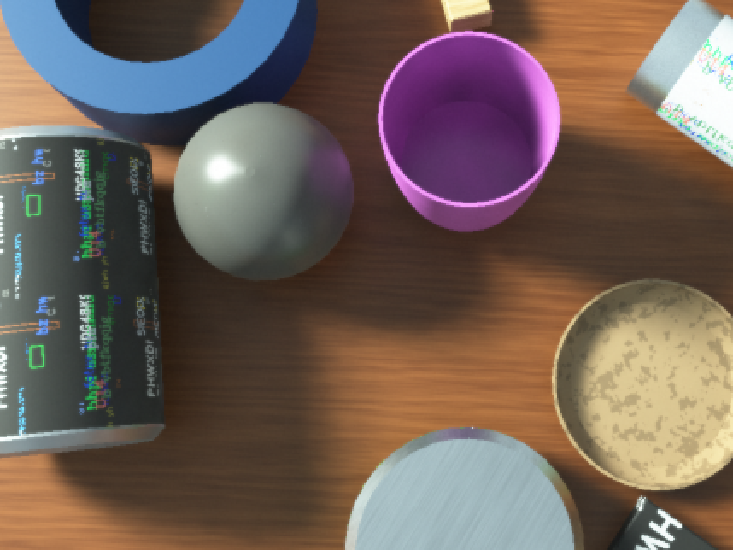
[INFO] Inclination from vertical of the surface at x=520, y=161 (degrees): 90°
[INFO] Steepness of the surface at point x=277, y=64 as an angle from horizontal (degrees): 90°
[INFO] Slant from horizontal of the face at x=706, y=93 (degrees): 35°
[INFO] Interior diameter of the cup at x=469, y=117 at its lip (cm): 6.1 cm
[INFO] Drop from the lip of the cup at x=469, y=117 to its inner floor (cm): 6.9 cm
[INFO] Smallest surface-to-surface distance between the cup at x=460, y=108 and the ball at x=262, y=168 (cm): 1.5 cm
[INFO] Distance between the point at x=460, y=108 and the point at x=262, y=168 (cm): 10.2 cm
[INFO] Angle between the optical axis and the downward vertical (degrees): 9°
